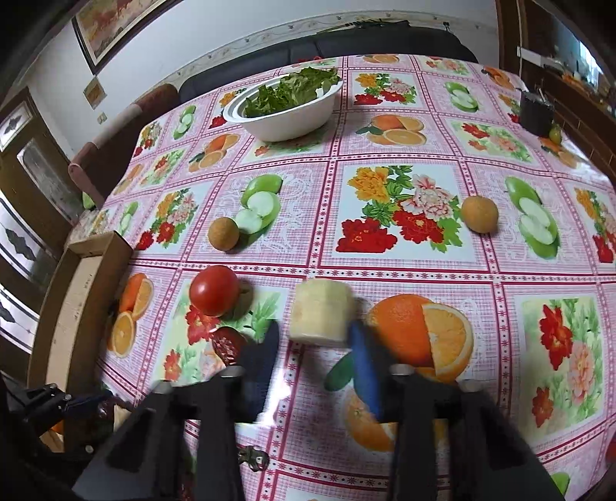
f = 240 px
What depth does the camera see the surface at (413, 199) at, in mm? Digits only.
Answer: 167
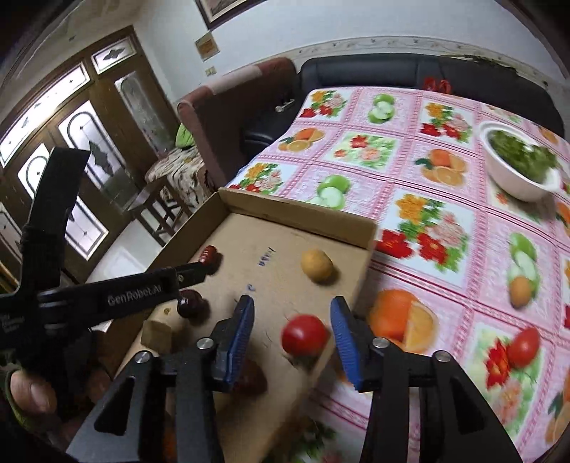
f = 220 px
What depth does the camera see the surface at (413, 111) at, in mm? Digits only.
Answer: 292
